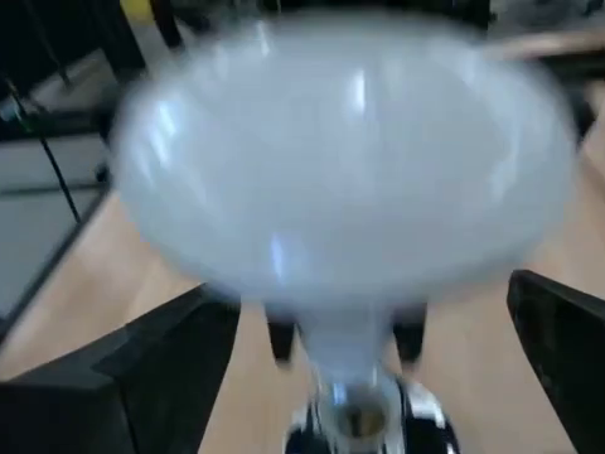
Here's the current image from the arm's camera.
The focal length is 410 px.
**Question:** How far is the spot at <551, 324> from me, looking through this camera, in centimeters? Roughly is fine.
**Answer:** about 8 centimeters

**Question:** In the actual world, the spot at <551, 324> is how far from the spot at <189, 405>, in centimeters? Roughly is fine.
**Answer:** about 8 centimeters

**Question:** Of the spot at <189, 405> and the spot at <552, 250>, which has the smaller depth?
**Answer:** the spot at <189, 405>

**Question:** What is the distance between the camera and the spot at <228, 353>, in centimeters? Roughly is fine.
**Answer:** about 10 centimeters

**Question:** Guess how far the spot at <103, 310> is from the lens. I need it in centimeters. Roughly is fine.
**Answer:** about 36 centimeters

